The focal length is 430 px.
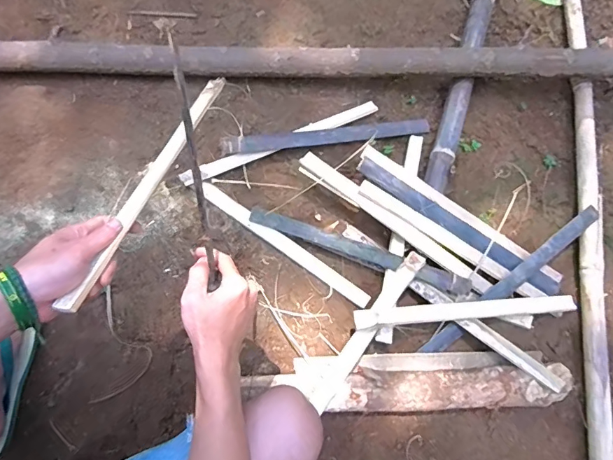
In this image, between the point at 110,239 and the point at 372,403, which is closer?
the point at 110,239

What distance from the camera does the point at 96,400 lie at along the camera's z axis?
0.730 m

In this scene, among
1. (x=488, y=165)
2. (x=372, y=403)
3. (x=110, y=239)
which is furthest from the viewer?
(x=488, y=165)

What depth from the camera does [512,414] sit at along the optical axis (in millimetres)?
768

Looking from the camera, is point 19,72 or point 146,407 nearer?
point 146,407

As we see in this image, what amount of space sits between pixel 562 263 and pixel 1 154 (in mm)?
1128

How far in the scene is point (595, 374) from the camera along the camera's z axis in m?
0.780

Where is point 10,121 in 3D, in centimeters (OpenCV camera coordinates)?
(-61.2, -22.3, 87.1)

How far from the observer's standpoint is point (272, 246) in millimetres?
827

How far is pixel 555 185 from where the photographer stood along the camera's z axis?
898 millimetres

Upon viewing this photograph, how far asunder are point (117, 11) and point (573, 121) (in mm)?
1001

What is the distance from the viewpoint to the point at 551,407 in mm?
774

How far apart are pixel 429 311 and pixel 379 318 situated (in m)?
0.100

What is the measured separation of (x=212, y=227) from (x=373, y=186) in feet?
1.034

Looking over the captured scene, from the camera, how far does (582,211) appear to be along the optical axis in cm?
83.5

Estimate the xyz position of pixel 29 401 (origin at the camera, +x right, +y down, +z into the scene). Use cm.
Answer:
(-48.7, 30.1, 72.6)

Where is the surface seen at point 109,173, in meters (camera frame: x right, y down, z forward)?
(-0.395, -0.111, 0.852)

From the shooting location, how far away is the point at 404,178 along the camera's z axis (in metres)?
0.822

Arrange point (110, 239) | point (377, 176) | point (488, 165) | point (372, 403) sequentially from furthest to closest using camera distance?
point (488, 165), point (377, 176), point (372, 403), point (110, 239)

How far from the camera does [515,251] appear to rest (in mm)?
829

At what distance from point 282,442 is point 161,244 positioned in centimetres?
46.1

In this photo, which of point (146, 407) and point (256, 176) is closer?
point (146, 407)

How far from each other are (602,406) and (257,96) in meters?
0.854
